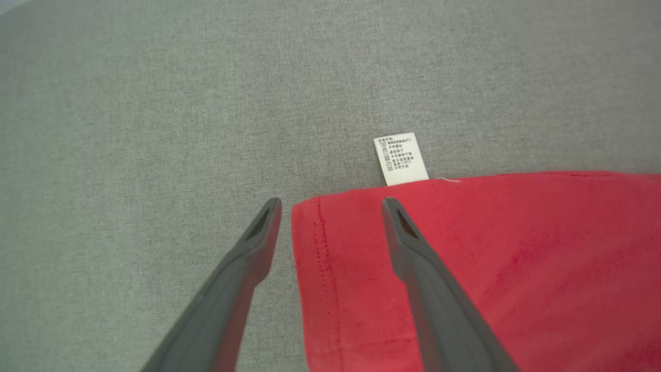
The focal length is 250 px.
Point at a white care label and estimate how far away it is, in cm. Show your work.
Location: (400, 159)
Edges: (393, 135), (407, 182)
Span in the image = sqrt((407 - 393)^2 + (182 - 135)^2) = 49 px
True span: about 2.7 cm
Distance from the camera = focal length * true span / span in the image = 250 * 2.7 / 49 = 13.8 cm
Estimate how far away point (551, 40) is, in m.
0.143
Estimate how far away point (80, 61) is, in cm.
17.9
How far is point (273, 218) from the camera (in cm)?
9.2
